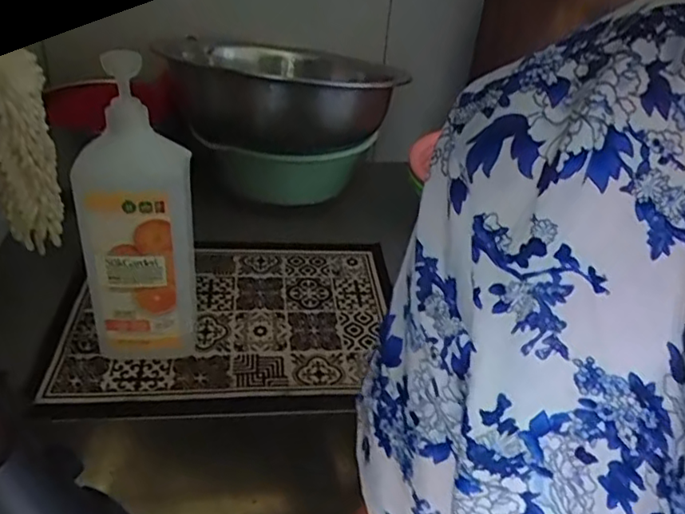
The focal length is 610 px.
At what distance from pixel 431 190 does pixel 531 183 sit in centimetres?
5.2

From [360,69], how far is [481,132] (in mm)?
664

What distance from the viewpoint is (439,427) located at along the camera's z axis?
28.1 centimetres

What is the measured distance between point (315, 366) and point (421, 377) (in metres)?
0.377

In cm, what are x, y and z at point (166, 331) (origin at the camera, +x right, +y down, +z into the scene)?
(-17.5, 7.4, 60.8)

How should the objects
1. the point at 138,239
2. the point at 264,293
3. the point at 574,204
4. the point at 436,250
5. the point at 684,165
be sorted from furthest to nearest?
the point at 264,293 > the point at 138,239 > the point at 436,250 > the point at 574,204 > the point at 684,165

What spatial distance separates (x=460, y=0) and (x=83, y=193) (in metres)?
0.774

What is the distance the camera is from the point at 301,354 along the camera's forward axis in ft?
2.179

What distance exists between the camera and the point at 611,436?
22.6 cm

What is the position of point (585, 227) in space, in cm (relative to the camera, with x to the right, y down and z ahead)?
(8.5, -1.1, 21.5)

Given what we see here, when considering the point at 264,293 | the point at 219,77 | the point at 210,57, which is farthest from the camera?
the point at 210,57

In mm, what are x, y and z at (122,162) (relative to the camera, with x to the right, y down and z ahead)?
(-191, -82, 532)

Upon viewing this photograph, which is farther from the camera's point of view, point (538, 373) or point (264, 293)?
point (264, 293)

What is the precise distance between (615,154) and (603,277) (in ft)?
0.139

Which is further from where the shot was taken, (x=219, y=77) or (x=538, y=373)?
(x=219, y=77)

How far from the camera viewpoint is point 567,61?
223 mm

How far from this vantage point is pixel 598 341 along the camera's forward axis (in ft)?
0.719

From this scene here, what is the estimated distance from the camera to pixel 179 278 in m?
0.581

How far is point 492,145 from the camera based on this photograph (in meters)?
0.227

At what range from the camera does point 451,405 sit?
258 mm

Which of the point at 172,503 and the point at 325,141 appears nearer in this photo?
the point at 172,503

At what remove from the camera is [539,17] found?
83.8cm

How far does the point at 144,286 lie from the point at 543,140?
1.463 feet
